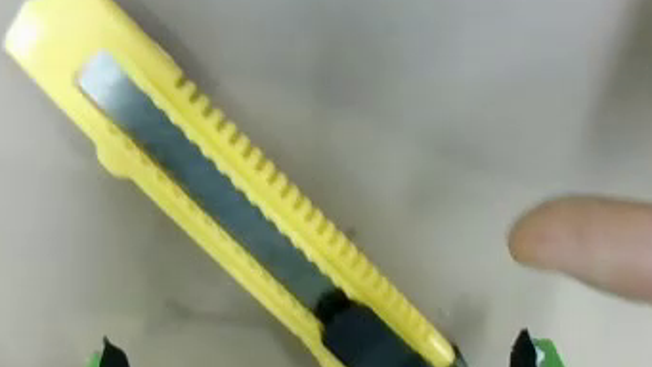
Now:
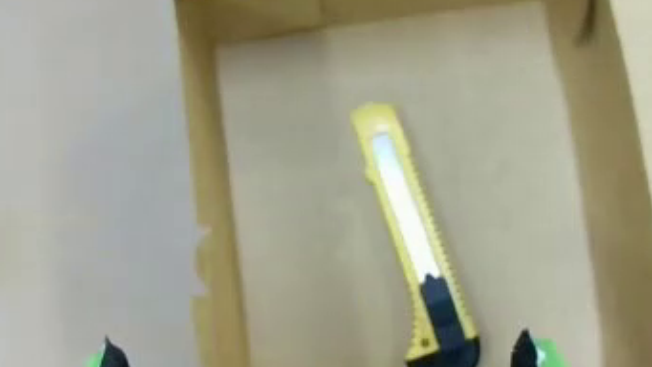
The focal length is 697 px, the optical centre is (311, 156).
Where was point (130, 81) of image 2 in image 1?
out of view
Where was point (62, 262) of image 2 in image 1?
out of view
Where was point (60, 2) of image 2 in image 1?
out of view
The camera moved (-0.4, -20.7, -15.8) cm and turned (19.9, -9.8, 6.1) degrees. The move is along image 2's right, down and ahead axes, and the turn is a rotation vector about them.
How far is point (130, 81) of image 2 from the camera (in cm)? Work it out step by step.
In image 1: out of view, so can't triangulate
Depth ≈ 31.5 cm
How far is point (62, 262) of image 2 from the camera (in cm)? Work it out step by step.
In image 1: out of view, so can't triangulate
Depth ≈ 30.9 cm
